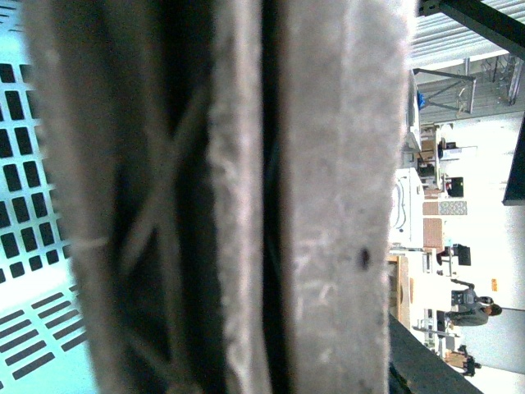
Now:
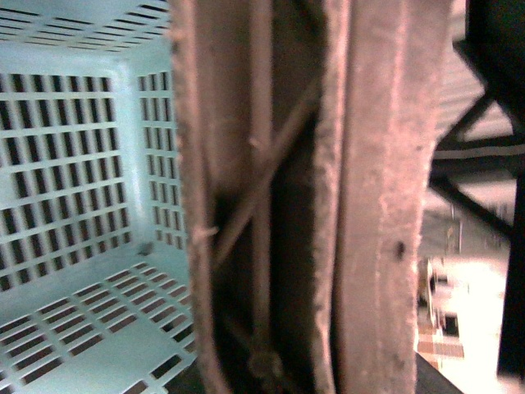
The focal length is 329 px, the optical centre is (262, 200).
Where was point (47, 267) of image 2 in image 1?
out of view
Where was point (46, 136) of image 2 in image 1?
out of view
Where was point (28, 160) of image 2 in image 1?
out of view
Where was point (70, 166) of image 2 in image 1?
out of view
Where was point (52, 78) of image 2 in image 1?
out of view
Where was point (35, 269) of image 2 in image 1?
out of view
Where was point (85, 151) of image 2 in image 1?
out of view
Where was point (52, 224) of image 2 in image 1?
out of view
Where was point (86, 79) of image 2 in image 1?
out of view
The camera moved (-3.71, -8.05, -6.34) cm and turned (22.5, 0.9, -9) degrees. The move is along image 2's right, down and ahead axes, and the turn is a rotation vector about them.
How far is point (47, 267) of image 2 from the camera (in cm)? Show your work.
In image 1: out of view, so can't triangulate
Estimated depth ≈ 28.6 cm
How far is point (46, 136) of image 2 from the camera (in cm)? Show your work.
In image 1: out of view, so can't triangulate
Estimated depth ≈ 27.1 cm
